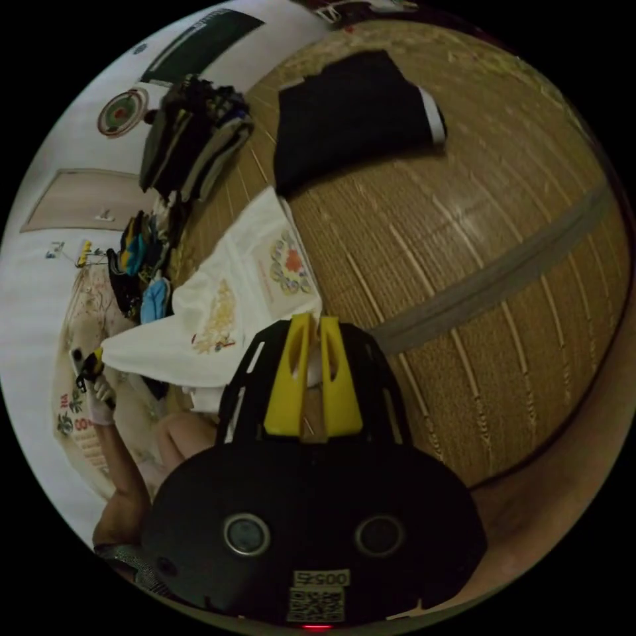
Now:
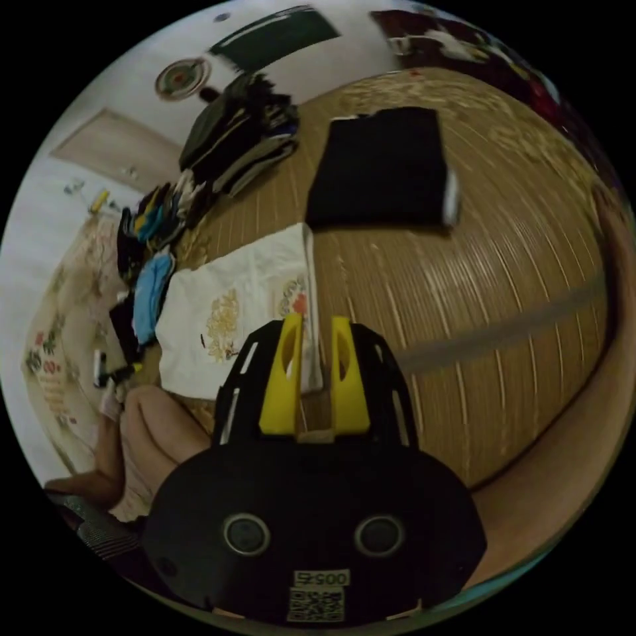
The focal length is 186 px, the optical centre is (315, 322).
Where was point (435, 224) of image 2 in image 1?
[424, 146]
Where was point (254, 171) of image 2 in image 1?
[217, 166]
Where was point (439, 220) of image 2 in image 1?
[429, 139]
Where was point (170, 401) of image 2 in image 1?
[200, 422]
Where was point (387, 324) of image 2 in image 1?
[403, 273]
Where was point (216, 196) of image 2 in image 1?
[188, 205]
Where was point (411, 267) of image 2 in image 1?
[413, 199]
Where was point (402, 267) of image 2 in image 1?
[402, 202]
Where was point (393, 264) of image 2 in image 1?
[390, 200]
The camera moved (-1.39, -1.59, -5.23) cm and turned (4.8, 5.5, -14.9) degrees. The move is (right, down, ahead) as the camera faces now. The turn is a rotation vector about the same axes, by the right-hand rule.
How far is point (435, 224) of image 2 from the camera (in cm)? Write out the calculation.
In image 1: (424, 146)
Lens distortion: too large to triangulate
Depth by eye ≈ 23.2 cm
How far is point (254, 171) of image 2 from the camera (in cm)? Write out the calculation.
In image 1: (217, 166)
Lens distortion: too large to triangulate
Depth by eye ≈ 47.4 cm
